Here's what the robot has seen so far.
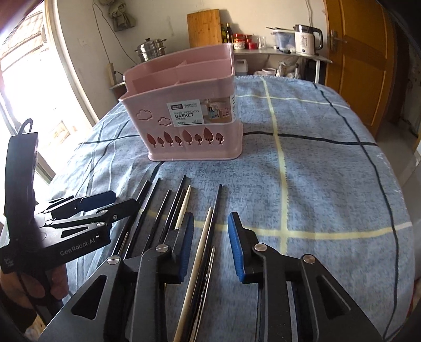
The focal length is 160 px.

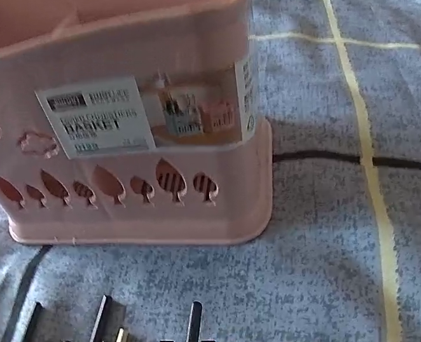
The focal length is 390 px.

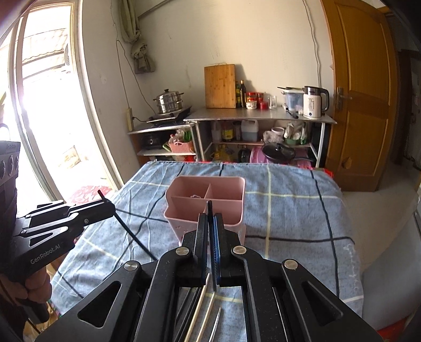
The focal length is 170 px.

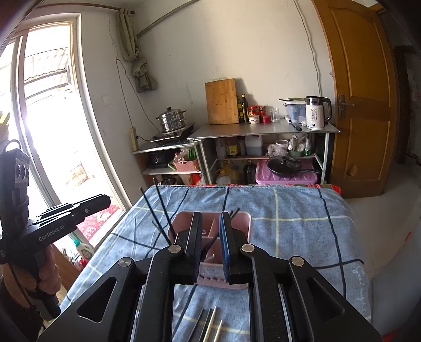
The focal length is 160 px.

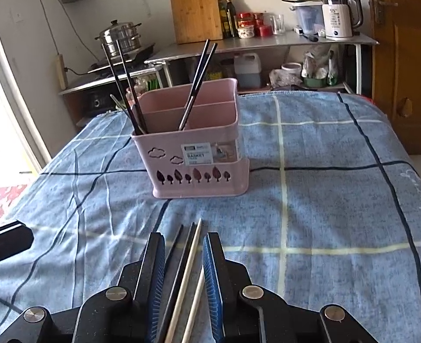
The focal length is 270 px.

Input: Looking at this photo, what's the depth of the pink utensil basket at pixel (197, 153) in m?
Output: 0.355 meters
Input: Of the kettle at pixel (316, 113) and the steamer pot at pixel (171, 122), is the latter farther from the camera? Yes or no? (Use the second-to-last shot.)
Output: yes
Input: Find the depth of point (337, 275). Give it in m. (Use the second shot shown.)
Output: 0.153 meters
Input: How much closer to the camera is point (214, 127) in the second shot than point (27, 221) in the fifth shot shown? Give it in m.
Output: 0.270 meters
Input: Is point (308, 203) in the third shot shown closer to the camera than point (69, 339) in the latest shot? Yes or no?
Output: no
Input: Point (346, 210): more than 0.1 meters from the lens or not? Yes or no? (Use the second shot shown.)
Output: yes
